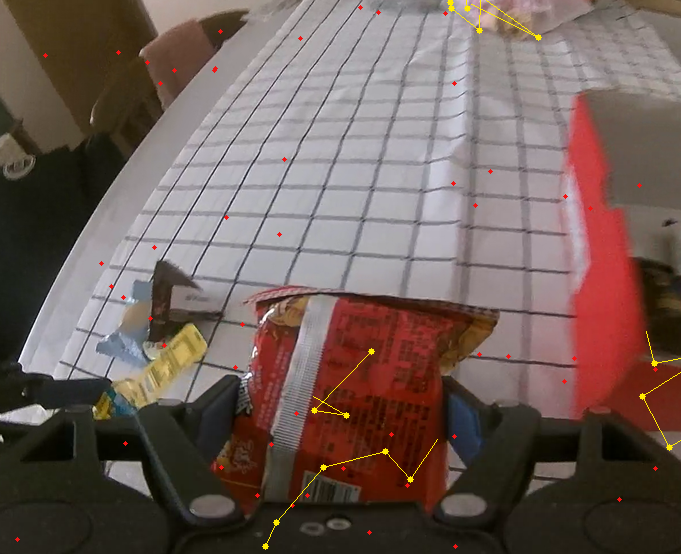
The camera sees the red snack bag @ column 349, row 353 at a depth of 12.4 centimeters.
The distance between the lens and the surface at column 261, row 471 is 11.1 centimeters.
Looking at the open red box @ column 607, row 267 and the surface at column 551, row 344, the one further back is the surface at column 551, row 344.
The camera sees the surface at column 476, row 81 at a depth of 44.3 centimeters.
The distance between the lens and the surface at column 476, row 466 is 6.6 centimeters.
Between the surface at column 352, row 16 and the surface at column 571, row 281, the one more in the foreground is the surface at column 571, row 281.
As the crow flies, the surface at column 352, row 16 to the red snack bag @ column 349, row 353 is 72.7 centimeters.
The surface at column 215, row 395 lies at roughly 11.3 centimeters from the camera.
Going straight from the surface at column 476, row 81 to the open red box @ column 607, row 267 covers 33.2 centimeters.
